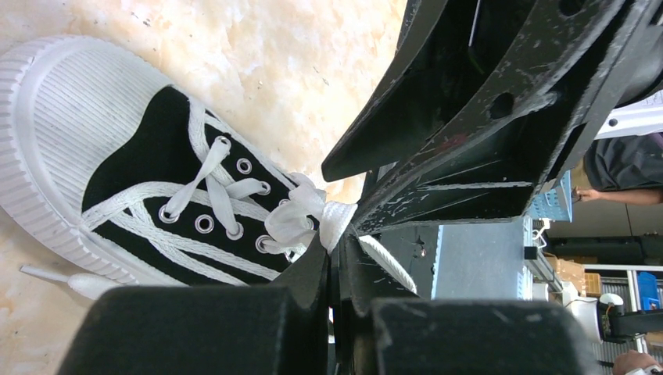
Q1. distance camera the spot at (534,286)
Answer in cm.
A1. 77.3 cm or so.

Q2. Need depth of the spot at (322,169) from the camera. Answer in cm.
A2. I'd estimate 17.2 cm.

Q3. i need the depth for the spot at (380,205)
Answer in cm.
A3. It's roughly 14.1 cm from the lens.

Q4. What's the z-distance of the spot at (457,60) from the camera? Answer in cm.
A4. The spot at (457,60) sits about 15.3 cm away.

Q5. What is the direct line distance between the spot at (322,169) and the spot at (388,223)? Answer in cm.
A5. Close to 4.5 cm.

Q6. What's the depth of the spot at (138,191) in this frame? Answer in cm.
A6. 14.4 cm, roughly.

